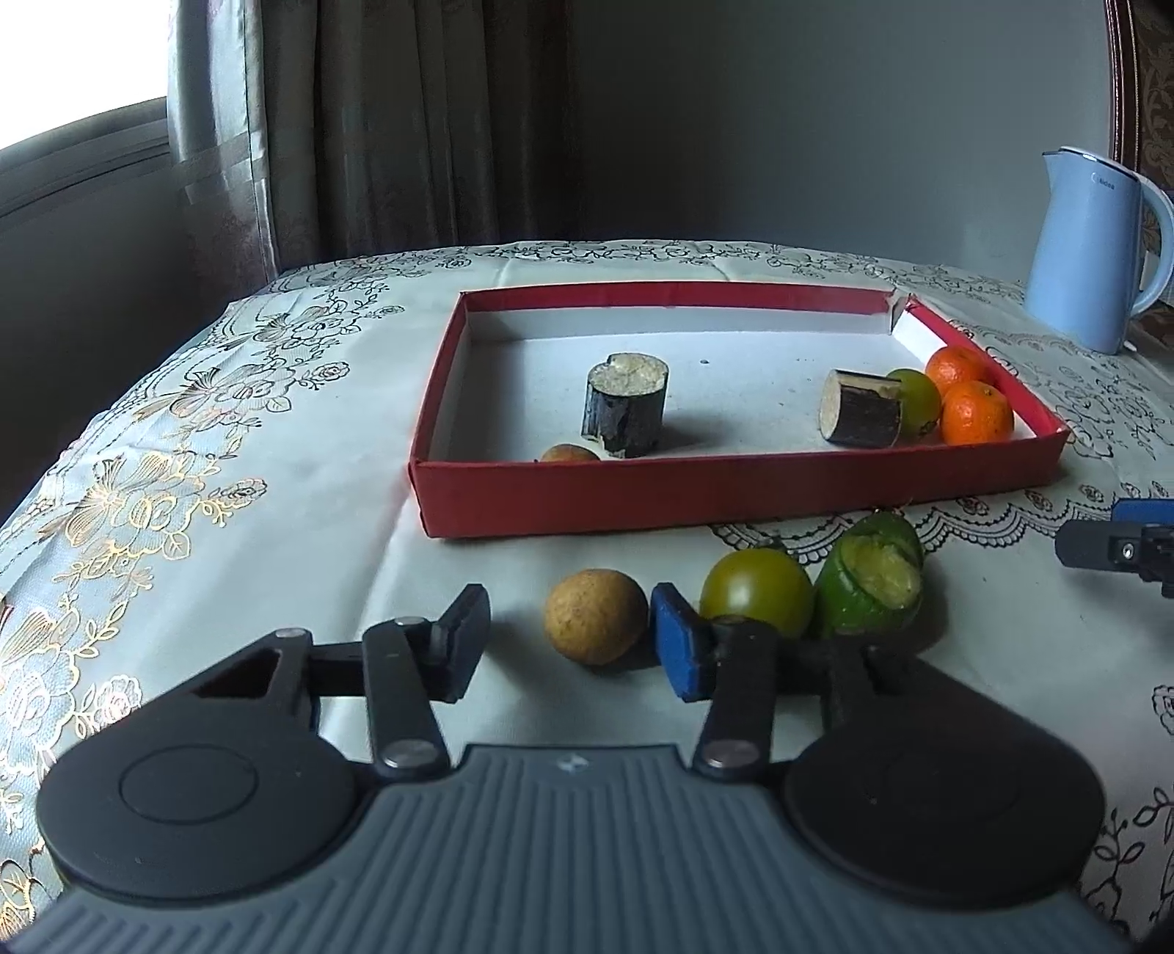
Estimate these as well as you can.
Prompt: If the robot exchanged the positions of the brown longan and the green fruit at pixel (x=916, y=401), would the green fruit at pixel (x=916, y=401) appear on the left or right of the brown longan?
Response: left

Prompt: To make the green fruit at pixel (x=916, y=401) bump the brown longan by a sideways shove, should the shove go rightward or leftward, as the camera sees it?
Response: leftward

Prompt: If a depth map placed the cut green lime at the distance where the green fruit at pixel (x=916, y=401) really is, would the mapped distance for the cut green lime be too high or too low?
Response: too high

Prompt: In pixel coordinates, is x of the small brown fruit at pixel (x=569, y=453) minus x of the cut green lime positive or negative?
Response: negative

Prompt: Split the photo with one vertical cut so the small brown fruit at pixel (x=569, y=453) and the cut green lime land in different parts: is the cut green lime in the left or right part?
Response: right

